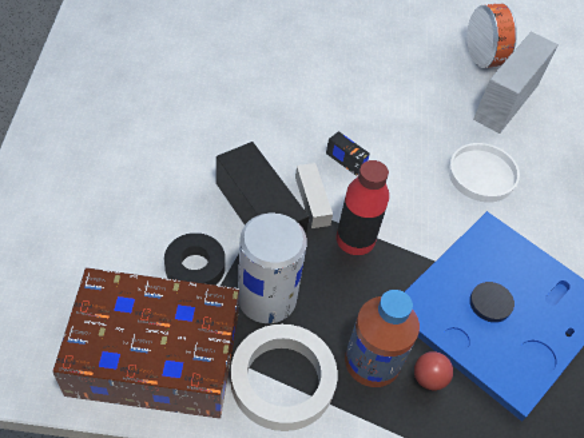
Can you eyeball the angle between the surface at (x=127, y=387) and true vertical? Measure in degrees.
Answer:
~2 deg
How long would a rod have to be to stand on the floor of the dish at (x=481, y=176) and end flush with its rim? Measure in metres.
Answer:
~0.010m
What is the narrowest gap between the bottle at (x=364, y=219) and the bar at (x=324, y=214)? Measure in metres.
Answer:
~0.011m
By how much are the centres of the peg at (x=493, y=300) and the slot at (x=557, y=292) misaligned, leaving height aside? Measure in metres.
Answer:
~0.082m
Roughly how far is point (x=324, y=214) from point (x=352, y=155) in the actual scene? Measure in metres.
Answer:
~0.096m
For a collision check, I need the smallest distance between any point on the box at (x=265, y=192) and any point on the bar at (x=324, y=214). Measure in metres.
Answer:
~0.017m
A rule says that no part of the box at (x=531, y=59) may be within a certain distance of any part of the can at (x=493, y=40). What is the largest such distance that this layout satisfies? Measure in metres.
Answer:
~0.006m
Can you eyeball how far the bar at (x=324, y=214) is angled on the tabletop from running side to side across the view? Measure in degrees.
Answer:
~76 deg
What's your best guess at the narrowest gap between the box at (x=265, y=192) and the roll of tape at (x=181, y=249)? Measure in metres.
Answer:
~0.044m
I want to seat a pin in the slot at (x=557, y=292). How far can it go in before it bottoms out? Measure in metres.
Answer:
~0.008m
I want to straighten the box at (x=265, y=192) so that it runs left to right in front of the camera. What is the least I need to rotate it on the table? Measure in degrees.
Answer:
~58 deg
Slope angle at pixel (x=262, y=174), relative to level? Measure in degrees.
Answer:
~0 deg
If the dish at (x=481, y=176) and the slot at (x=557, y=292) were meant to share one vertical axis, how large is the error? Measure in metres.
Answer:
~0.188m
